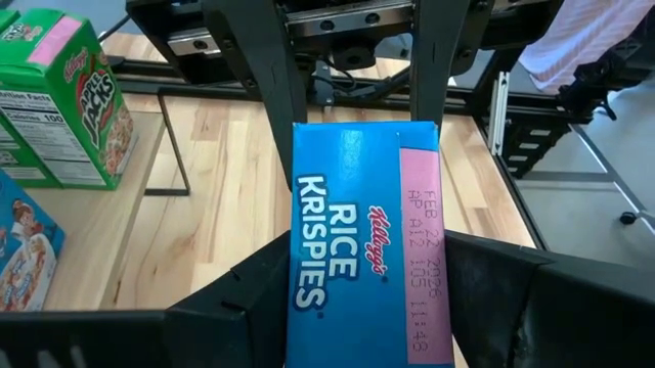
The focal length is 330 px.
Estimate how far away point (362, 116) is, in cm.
64.6
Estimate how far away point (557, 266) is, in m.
0.059
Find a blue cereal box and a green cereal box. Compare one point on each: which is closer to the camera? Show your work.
Blue cereal box: pixel (369, 317), depth: about 8.4 cm
Green cereal box: pixel (62, 103), depth: about 21.9 cm
Comparison: 8.4 < 21.9
Closer to the camera: blue cereal box
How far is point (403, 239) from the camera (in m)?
0.089
